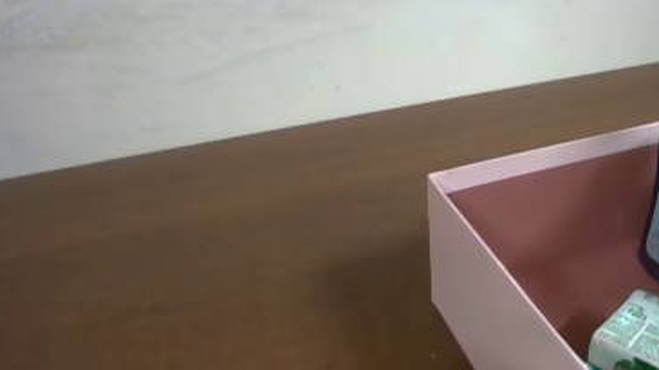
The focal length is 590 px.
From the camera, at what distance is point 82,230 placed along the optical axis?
0.514 m

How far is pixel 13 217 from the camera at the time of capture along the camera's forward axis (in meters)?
0.547

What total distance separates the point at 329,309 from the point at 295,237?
0.301 ft

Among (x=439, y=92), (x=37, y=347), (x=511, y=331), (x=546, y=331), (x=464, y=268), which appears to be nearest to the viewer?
(x=546, y=331)

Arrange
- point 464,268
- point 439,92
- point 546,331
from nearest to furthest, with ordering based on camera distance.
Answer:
point 546,331 < point 464,268 < point 439,92

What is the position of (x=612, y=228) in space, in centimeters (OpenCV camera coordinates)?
(19.1, 2.9, 37.2)

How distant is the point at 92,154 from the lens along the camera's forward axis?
62.1cm

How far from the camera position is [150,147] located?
629mm

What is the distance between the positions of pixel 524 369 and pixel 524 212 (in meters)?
0.128

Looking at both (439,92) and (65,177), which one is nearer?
(65,177)

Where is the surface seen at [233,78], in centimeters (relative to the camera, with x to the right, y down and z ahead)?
(-9.2, -10.6, 61.1)

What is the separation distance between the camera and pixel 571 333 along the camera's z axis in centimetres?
32.5

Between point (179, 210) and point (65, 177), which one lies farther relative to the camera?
point (65, 177)

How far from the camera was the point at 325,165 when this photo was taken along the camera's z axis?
561 mm

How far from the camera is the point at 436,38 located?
24.76 inches

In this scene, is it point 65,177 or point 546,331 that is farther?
point 65,177

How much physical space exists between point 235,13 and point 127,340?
32.8 centimetres

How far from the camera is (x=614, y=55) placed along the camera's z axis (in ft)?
2.227

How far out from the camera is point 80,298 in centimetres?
43.0

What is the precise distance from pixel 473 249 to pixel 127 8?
0.425 metres

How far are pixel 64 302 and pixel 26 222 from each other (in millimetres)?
136

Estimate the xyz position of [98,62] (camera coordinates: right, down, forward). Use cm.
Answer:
(-21.0, -11.3, 58.2)

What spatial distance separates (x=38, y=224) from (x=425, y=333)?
353mm
